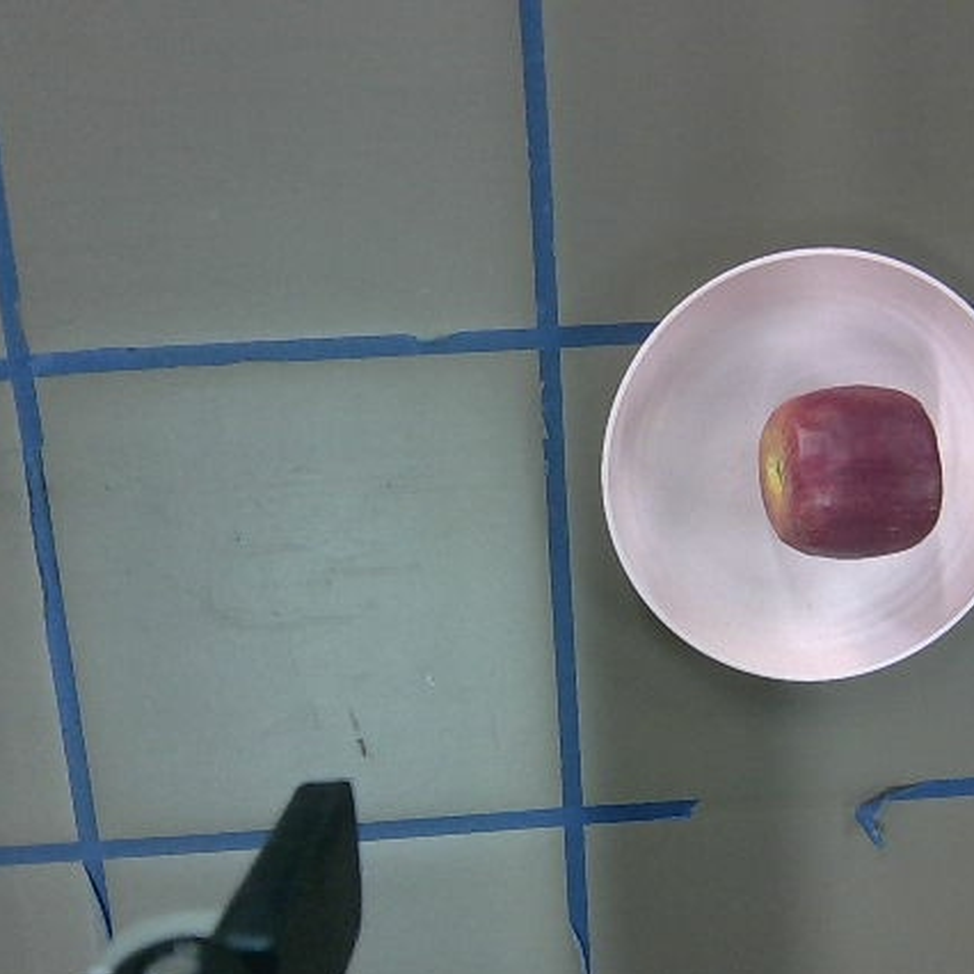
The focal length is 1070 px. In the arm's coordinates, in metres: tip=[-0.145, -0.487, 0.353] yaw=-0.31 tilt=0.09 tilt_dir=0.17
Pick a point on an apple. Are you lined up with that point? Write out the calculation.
Apple: pixel (853, 472)
Where the gripper would land: (584, 504)
Offset right in the picture ≈ 0.105 m
Offset up in the picture ≈ 0.021 m
Picture right, in the arm's axes = (cos(yaw), sin(yaw)) = (cos(-0.31), sin(-0.31)) = (0.952, -0.305)
Picture up, in the arm's axes = (-sin(yaw), cos(yaw)) = (0.305, 0.952)
Move = offset right · picture right + offset up · picture up = 0.105 · (0.952, -0.305) + 0.021 · (0.305, 0.952) = (0.106, -0.012) m
New position = tip + move = (-0.145, -0.487) + (0.106, -0.012) = (-0.039, -0.499) m
Length of the move = √(0.106² + (-0.012)²) = 0.107 m
Lined up (within 0.02 m)? 0.107 ≥ 0.02, so no
